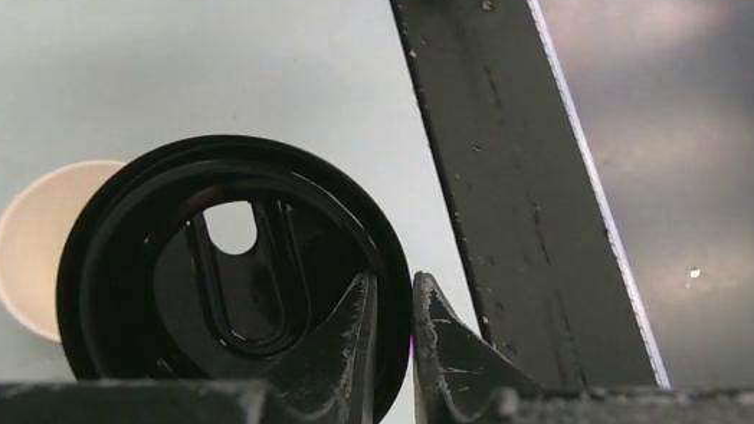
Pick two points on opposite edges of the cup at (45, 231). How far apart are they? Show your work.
True span: about 7.4 cm
Endpoints: (14, 319), (70, 165)
Span in pixels = sqrt((70 - 14)^2 + (319 - 165)^2) = 164 px
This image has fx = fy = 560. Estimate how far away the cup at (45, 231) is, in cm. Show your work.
Depth = focal length * true span / span in pixels = 560 * 7.4 / 164 = 25.3 cm
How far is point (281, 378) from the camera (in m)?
0.082
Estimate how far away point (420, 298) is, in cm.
12.3
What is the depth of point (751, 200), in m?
0.483
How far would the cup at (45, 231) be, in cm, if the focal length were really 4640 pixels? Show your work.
Depth = focal length * true span / span in pixels = 4640 * 7.4 / 164 = 209.4 cm
